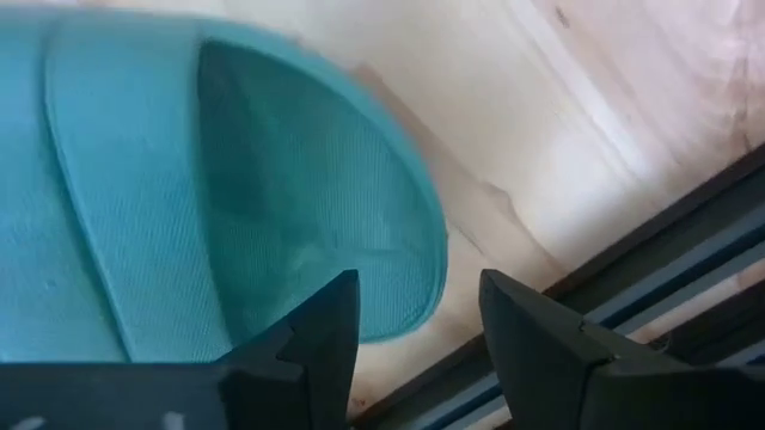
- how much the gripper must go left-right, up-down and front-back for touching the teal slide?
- 6.0 centimeters to the left, 2.1 centimeters up, 1.7 centimeters back
